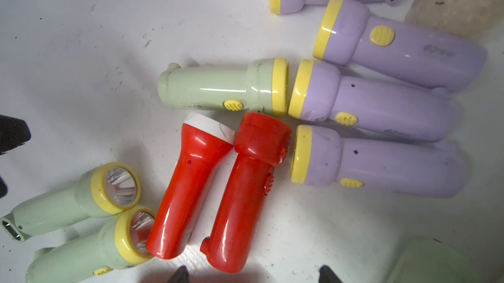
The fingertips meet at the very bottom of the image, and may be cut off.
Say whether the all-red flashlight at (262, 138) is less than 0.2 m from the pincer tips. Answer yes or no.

yes

